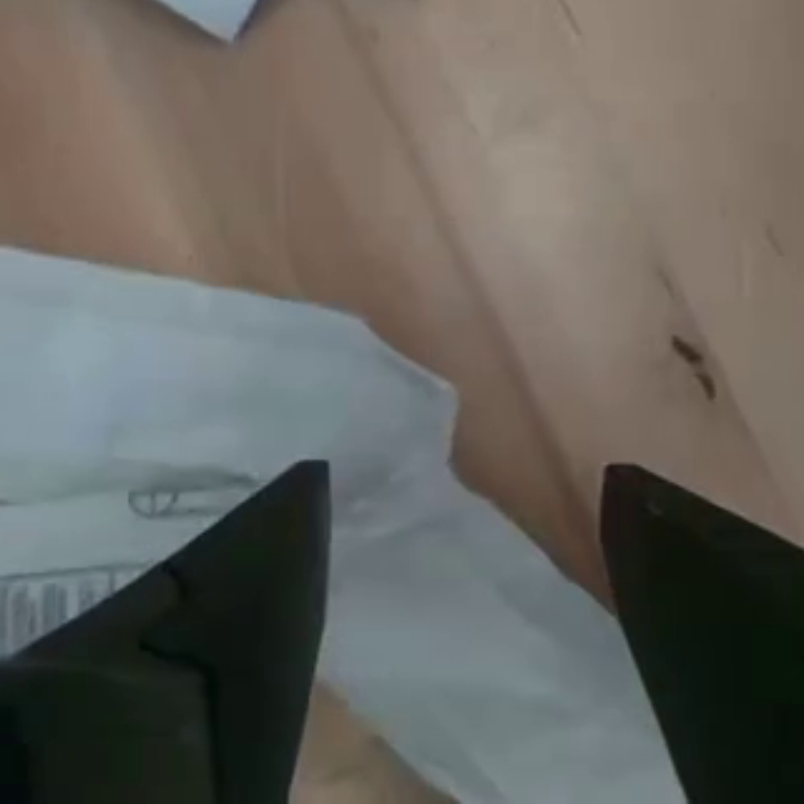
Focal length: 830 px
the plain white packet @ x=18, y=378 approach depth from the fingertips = 6mm
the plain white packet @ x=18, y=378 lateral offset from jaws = left: 63mm
